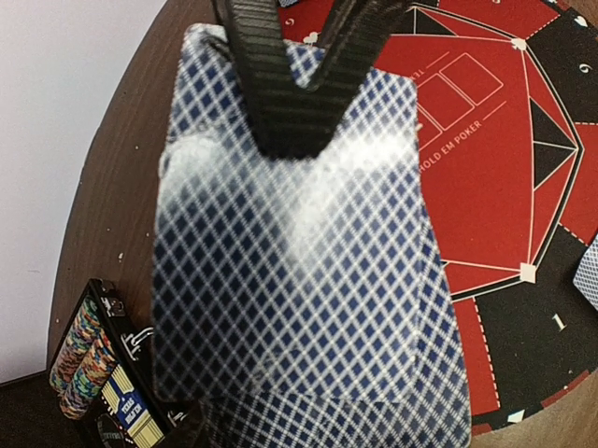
Question: Which is the more distant of pixel [186, 164] and pixel [491, 212]?
Answer: pixel [491, 212]

Question: How far does the camera sit from pixel [373, 225]? Report lengths in centimeters.
Answer: 6.2

Question: I'd like the distance from the camera to pixel [394, 378]. Report lengths in centimeters.
Answer: 5.8

Question: How far from the camera would you say pixel [506, 292] is? Report lengths in centimeters.
Answer: 18.8

